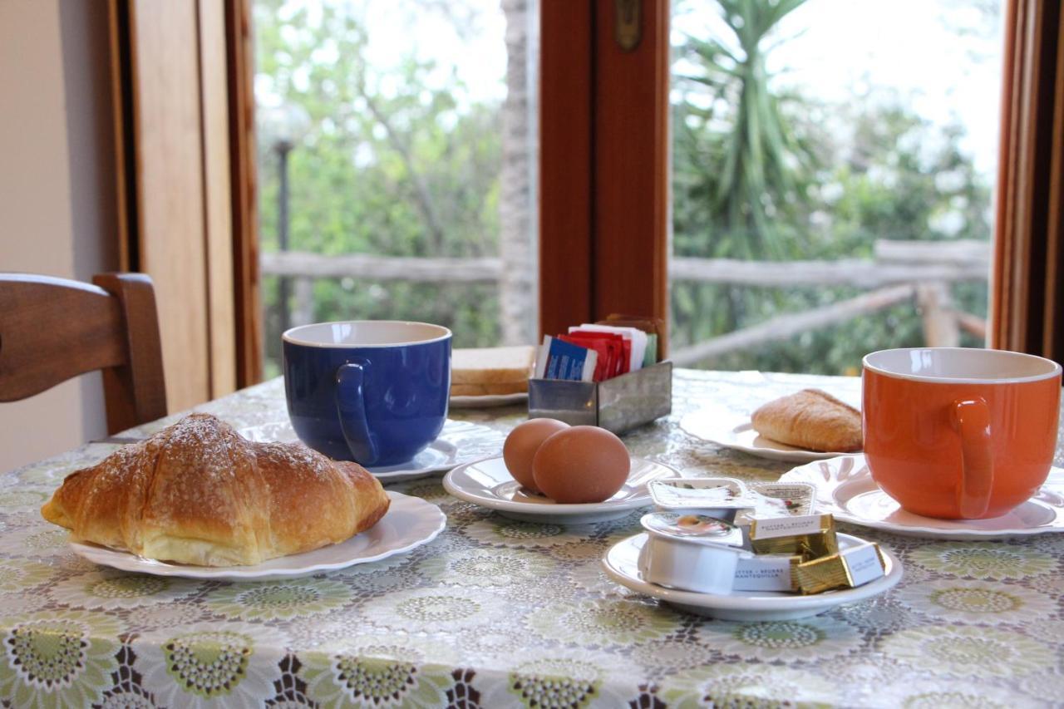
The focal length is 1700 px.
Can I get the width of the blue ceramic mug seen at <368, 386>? 10 cm.
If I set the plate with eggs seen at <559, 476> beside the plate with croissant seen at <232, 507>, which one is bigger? The plate with croissant.
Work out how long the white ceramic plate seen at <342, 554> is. 19 cm.
